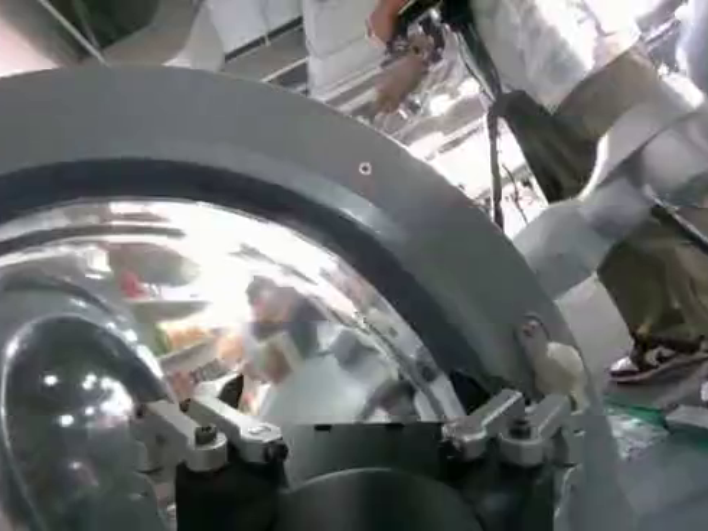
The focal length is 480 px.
Q: Which has the larger depth value, the spot at (x=629, y=449) or the spot at (x=116, y=56)?
A: spot at (x=116, y=56)
Q: Estimate how far from the lens the spot at (x=627, y=387) is. Measure in feet.
A: 4.6
Q: depth of the spot at (x=678, y=488)
Measure in feet.
A: 3.1
Q: Which has more distance from the camera: the spot at (x=286, y=64) or the spot at (x=172, y=46)?
A: spot at (x=286, y=64)
Q: i need the depth for the spot at (x=639, y=417)
Measure in feet.
A: 4.1
